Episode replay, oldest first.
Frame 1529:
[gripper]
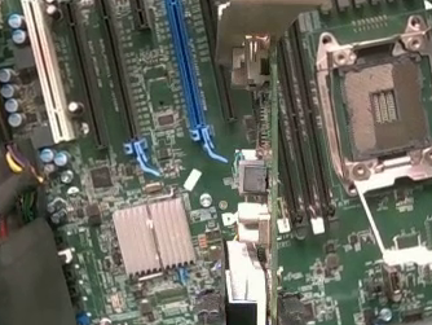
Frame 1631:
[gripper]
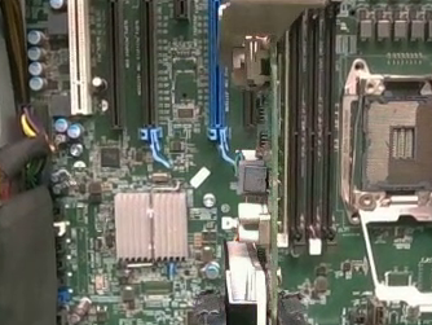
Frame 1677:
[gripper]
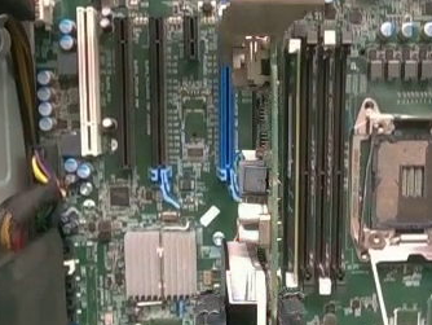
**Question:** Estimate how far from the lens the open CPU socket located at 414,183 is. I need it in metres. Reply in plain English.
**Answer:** The picture puts the open CPU socket located at 414,183 at a depth of 0.318 meters.

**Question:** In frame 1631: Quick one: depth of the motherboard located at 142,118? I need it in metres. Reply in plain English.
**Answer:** Along the camera's viewing axis, the motherboard located at 142,118 is 0.315 meters out.

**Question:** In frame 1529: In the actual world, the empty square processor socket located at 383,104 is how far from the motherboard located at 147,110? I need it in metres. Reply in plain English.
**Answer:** Straight-line distance, the empty square processor socket located at 383,104 to the motherboard located at 147,110: 0.148 meters.

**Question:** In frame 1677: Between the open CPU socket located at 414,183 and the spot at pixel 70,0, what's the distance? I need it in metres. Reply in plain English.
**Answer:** A straight line from the open CPU socket located at 414,183 to the spot at pixel 70,0 would be 0.239 meters long.

